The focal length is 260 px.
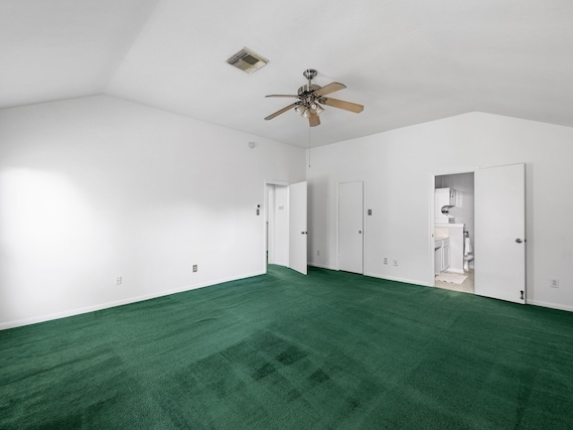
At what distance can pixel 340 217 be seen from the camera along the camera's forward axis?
6.09 meters

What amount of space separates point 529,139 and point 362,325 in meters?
3.71

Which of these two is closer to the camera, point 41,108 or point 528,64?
point 528,64

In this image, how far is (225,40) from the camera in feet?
7.87

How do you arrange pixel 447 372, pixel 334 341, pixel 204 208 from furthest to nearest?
pixel 204 208, pixel 334 341, pixel 447 372

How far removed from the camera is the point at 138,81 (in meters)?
3.17

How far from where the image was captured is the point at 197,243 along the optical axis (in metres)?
4.54

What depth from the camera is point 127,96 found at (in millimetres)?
3597

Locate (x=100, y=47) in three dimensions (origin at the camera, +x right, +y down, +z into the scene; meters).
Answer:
(-1.74, -1.55, 2.28)

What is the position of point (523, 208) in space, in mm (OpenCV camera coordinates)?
(3482, -88, 3989)

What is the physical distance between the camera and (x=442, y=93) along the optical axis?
141 inches

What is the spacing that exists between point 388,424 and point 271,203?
5907mm

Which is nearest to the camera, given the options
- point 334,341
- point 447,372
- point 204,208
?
point 447,372

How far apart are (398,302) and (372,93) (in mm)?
3053

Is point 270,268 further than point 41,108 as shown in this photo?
Yes

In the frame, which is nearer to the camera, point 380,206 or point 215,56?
point 215,56

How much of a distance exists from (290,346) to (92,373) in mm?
1772

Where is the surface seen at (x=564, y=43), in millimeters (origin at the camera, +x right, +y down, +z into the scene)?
(2104, -1302, 2069)

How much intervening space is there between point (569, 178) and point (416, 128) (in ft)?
7.24

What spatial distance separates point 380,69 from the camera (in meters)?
2.97

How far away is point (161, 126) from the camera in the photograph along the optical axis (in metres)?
4.09

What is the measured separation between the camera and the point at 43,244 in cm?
304

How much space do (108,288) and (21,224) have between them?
1.30m
